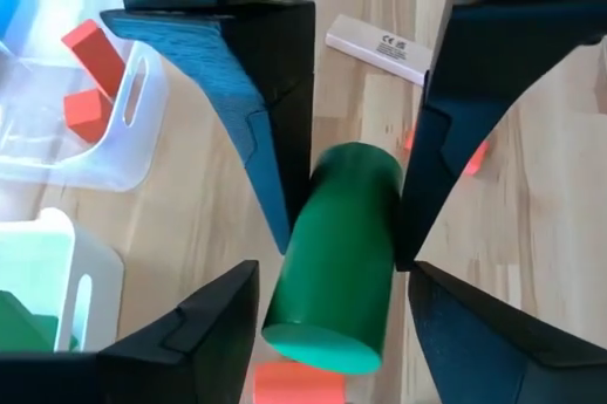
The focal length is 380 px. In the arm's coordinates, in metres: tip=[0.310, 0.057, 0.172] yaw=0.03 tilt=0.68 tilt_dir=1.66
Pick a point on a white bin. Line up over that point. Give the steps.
White bin: pixel (40, 259)
Where the gripper would land: (340, 280)
Offset right in the image ≈ -0.234 m
Offset up in the image ≈ 0.047 m
Image right, in the arm's axes = (cos(yaw), sin(yaw)) = (cos(0.03), sin(0.03)) = (1.000, 0.030)
Image up, in the arm's axes = (-sin(yaw), cos(yaw)) = (-0.030, 1.000)
Move = offset right × image right + offset up × image up = -0.234 × (1.000, 0.030) + 0.047 × (-0.030, 1.000) = (-0.235, 0.040) m
Goal = tip + move = (0.310, 0.057) + (-0.235, 0.040) = (0.075, 0.097) m
Length of the move = √((-0.235)² + 0.040²) = 0.238 m
Lined up before moving (within 0.02 m)? 0.238 ≥ 0.02, so no
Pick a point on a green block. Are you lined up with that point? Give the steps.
Green block: pixel (16, 331)
Where the gripper would land: (340, 280)
Offset right in the image ≈ -0.212 m
Offset up in the image ≈ -0.010 m
Image right, in the arm's axes = (cos(yaw), sin(yaw)) = (cos(0.03), sin(0.03)) = (1.000, 0.030)
Image up, in the arm's axes = (-sin(yaw), cos(yaw)) = (-0.030, 1.000)
Move = offset right × image right + offset up × image up = -0.212 × (1.000, 0.030) + (-0.010) × (-0.030, 1.000) = (-0.212, -0.016) m
Goal = tip + move = (0.310, 0.057) + (-0.212, -0.016) = (0.098, 0.041) m
Length of the move = √((-0.212)² + (-0.016)²) = 0.213 m
Lined up (within 0.02 m)? 0.213 ≥ 0.02, so no
